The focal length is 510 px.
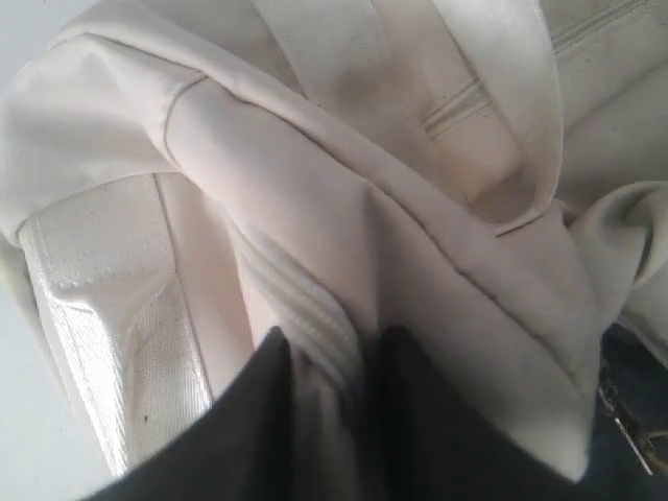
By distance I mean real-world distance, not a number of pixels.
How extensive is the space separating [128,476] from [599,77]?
8.75 inches

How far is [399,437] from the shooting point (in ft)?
0.320

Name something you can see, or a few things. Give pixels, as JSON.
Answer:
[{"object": "shiny handle strap", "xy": [104, 313]}]

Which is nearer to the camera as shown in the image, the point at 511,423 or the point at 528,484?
the point at 528,484

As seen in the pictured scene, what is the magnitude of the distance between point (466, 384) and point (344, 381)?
0.036 metres

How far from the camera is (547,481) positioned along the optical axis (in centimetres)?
6.3

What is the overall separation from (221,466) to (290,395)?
0.136 ft

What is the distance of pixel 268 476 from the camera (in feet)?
0.274

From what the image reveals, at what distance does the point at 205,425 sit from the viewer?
0.077 metres

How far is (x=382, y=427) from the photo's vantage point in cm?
11.2

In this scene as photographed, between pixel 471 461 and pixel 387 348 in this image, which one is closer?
pixel 471 461

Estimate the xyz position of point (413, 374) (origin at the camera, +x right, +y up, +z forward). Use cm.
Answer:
(1.5, -2.7, 9.3)

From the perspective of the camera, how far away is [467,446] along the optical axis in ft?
0.235

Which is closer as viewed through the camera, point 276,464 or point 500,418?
point 276,464

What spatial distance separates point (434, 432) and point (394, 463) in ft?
0.109

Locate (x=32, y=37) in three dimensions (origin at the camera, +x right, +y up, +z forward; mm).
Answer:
(-110, 70, 190)

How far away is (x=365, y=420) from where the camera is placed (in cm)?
11.0

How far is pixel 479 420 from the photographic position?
7.9 cm
